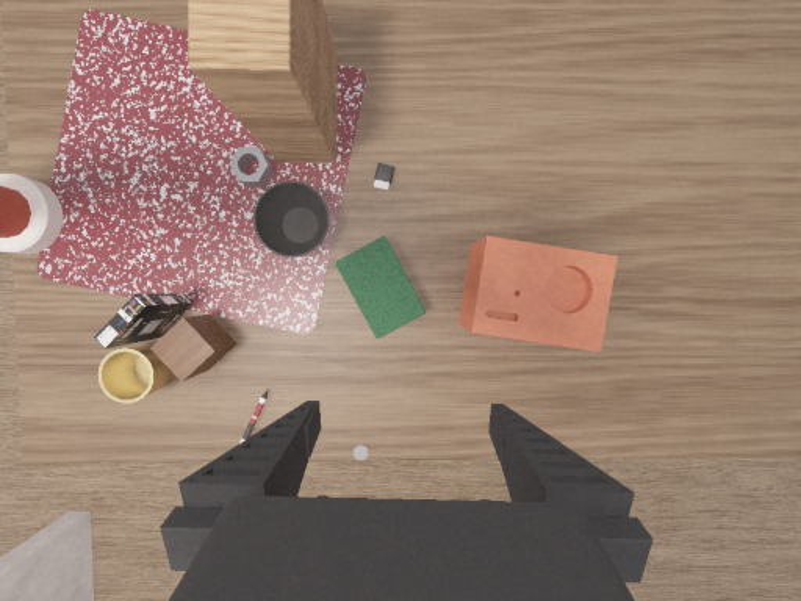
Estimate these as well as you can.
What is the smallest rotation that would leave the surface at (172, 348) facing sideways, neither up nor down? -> 90°
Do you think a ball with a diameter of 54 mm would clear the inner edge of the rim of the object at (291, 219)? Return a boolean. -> True
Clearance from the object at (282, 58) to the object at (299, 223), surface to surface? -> 32 mm
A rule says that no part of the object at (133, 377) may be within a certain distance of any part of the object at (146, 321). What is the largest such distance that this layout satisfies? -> 7 mm
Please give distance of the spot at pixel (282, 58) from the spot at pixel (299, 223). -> 187 mm
